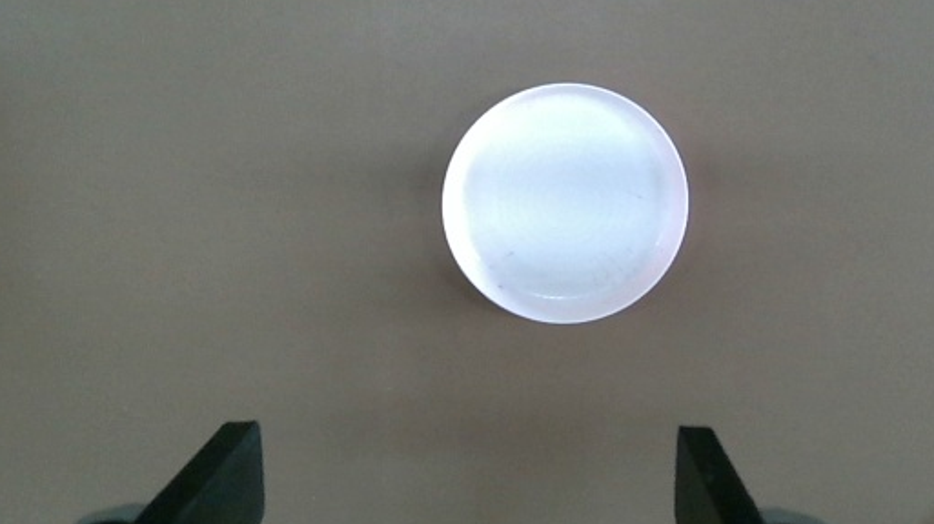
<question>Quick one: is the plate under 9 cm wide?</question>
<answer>Nope</answer>
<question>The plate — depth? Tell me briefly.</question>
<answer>54.4 cm or so.</answer>
